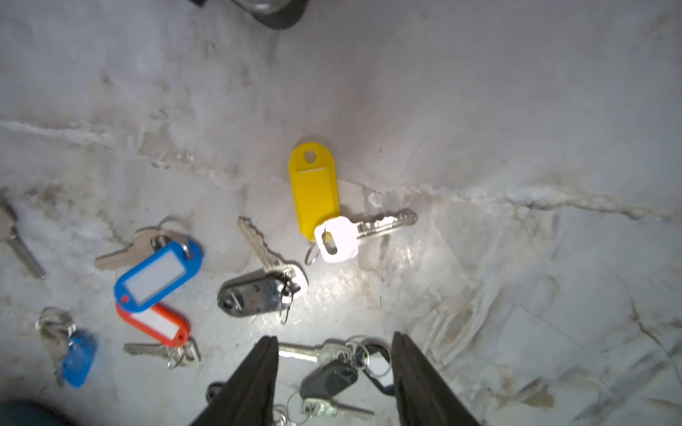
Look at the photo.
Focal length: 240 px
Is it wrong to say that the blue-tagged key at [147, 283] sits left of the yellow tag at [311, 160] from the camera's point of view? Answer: no
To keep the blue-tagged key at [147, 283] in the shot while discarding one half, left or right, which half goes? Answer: right
